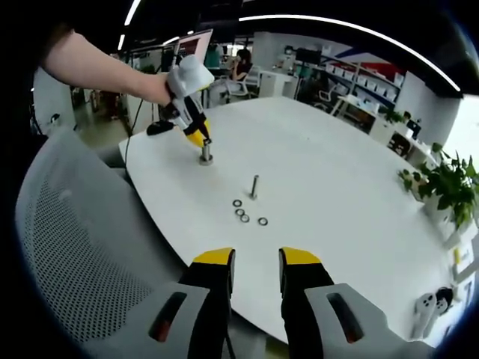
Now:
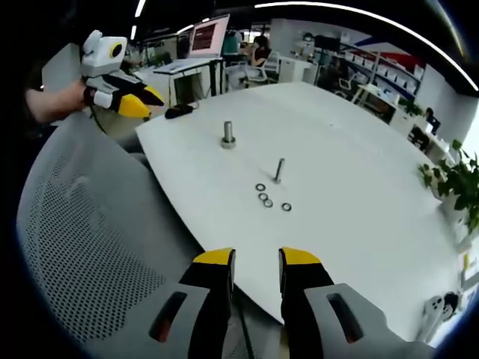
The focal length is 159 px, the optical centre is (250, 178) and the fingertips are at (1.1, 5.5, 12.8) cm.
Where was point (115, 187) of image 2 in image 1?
[99, 201]
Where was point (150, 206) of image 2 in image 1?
[132, 220]
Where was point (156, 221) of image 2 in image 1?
[137, 234]
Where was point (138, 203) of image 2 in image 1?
[120, 216]
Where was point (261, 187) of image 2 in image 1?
[238, 203]
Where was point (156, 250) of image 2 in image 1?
[139, 262]
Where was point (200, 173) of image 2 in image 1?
[179, 190]
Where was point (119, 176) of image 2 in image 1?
[102, 191]
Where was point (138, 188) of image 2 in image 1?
[120, 203]
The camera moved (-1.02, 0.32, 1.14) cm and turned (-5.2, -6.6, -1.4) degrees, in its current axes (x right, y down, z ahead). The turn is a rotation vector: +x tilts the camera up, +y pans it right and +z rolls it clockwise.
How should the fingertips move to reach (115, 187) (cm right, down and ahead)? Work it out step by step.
In image 1: (99, 201)
Lens distortion: too large to triangulate
Depth: about 19.0 cm
Right of the camera: about -22.3 cm
Down from the camera: about 1.4 cm
From the fingertips = (right, down, depth) - fingertips = (-22.3, 1.4, 19.0) - (1.1, 5.5, 12.8) = (-23.4, -4.1, 6.2) cm
Is that point where the fingertips would close? no
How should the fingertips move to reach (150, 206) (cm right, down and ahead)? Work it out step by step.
In image 1: (132, 220)
Lens distortion: too large to triangulate
Depth: about 25.1 cm
Right of the camera: about -18.7 cm
Down from the camera: about 5.1 cm
From the fingertips = (right, down, depth) - fingertips = (-18.7, 5.1, 25.1) - (1.1, 5.5, 12.8) = (-19.8, -0.4, 12.3) cm
Is that point where the fingertips would close? no
